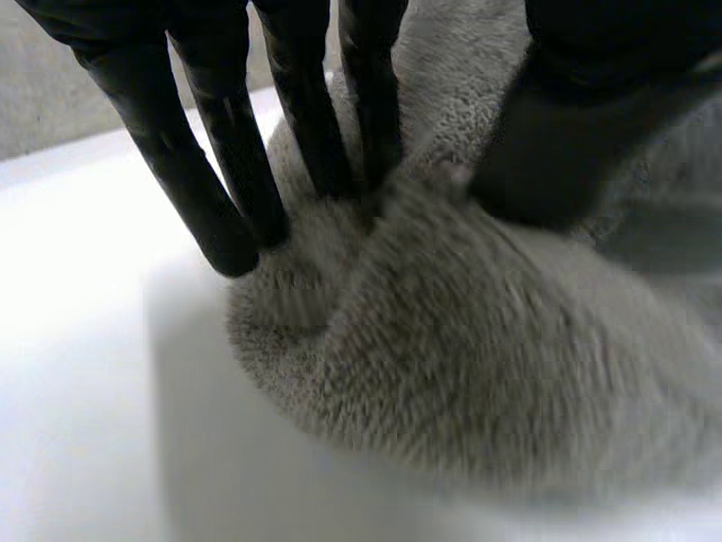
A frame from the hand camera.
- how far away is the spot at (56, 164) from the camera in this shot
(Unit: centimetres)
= 44
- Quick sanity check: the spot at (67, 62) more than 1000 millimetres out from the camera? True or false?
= False.
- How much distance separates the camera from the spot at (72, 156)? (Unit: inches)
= 18
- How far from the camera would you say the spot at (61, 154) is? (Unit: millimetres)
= 464
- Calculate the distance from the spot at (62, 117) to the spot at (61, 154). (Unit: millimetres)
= 72
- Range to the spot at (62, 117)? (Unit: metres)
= 0.50
